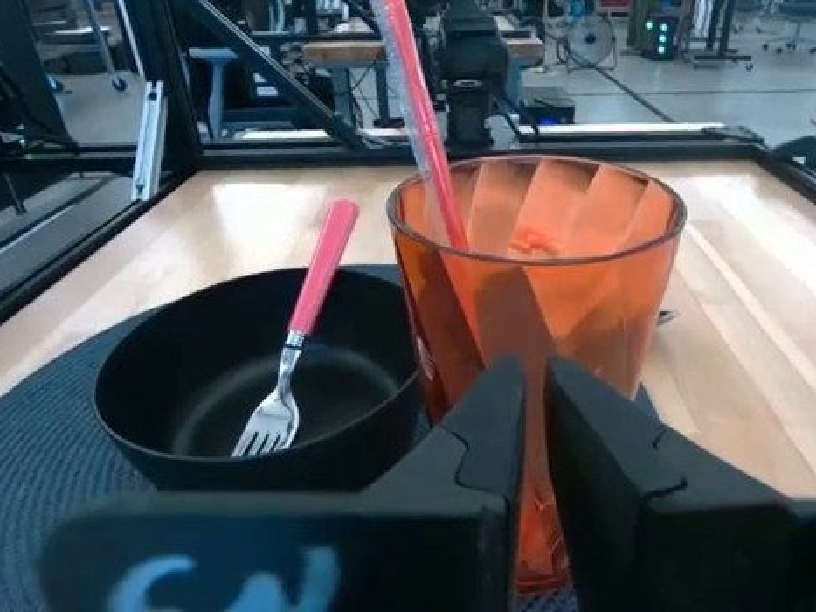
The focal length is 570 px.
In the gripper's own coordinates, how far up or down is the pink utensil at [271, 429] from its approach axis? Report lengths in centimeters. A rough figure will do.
12 cm down

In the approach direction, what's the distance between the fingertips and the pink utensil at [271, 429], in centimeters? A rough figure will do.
about 16 cm

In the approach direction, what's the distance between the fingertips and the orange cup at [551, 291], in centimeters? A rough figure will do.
about 3 cm

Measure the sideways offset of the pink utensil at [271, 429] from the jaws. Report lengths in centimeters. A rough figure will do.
12 cm to the left

